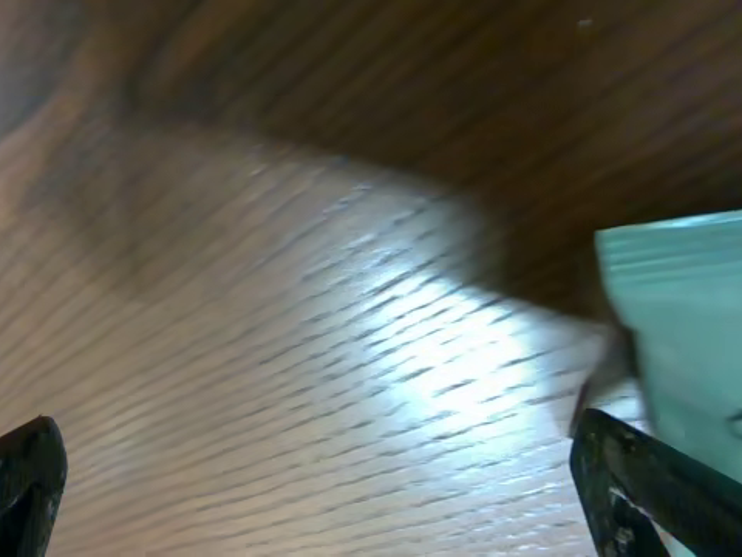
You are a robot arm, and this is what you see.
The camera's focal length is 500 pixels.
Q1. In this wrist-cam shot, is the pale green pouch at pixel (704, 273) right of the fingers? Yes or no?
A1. Yes

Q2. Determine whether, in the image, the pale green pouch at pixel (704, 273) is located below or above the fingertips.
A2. Above

